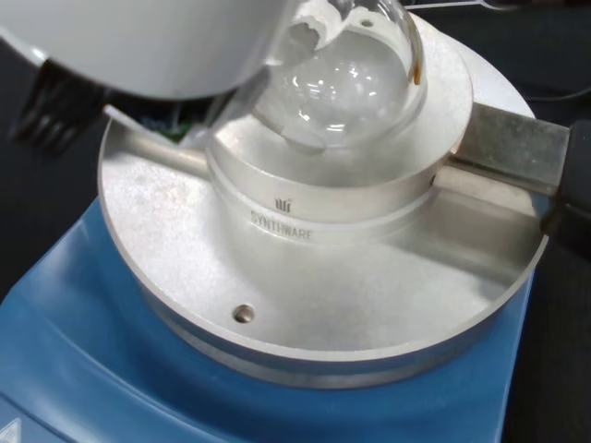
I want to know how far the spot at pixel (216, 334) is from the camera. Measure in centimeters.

14.6

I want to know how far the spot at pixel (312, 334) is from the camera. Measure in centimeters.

14.5

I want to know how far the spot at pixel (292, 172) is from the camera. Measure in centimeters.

14.2

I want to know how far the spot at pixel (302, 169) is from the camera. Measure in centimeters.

14.3

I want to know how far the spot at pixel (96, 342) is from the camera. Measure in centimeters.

17.6

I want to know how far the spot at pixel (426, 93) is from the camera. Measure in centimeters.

15.7

